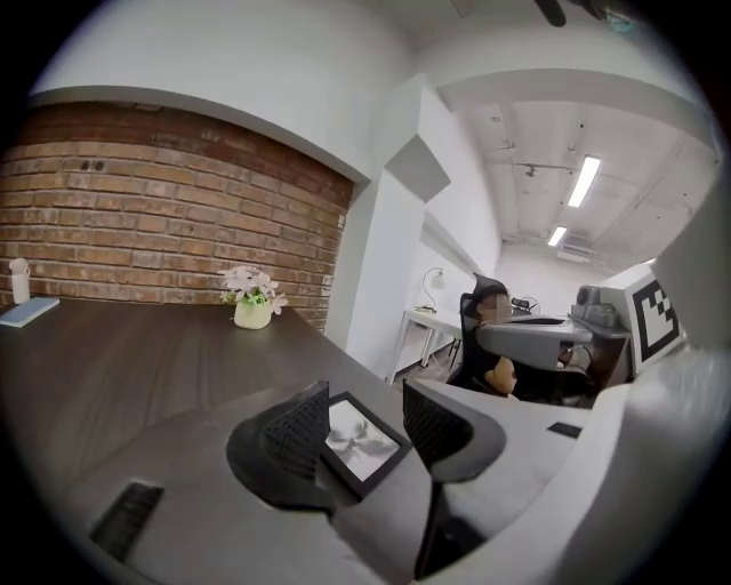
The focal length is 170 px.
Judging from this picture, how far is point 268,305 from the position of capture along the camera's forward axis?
46.5cm

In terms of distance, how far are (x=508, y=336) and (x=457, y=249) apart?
1985mm

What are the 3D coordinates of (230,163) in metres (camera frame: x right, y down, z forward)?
(-0.488, -0.464, 0.435)

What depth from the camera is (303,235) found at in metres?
0.72

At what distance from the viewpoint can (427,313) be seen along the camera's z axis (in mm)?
1347

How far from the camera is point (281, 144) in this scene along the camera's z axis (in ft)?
1.74

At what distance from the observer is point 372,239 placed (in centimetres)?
74.7

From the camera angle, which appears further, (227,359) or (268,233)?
(268,233)

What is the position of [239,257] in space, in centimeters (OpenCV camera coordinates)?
(-47.6, -13.3, 55.6)

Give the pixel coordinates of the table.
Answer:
(126, 377)

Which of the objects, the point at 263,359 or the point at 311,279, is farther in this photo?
the point at 311,279

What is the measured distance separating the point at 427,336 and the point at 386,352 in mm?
1102

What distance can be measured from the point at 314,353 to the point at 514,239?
5597mm

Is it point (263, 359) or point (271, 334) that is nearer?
point (263, 359)

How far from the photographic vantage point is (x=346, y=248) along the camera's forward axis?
82.5 centimetres

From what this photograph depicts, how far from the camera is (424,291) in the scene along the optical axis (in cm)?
157.9

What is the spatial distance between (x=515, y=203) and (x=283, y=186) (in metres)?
4.05

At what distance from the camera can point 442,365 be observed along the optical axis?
7.030 ft
